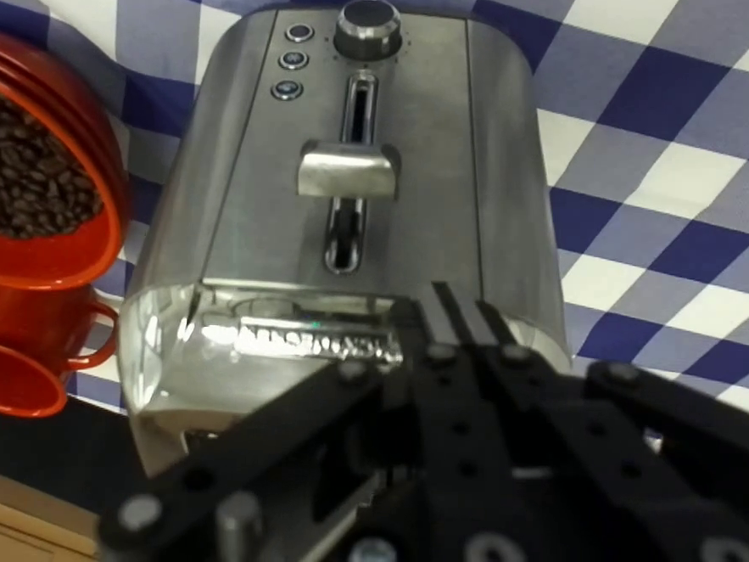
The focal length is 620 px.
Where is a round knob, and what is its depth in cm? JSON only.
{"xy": [369, 19], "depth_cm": 24.0}
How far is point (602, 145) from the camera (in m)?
0.31
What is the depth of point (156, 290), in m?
0.19
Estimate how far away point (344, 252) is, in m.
0.19
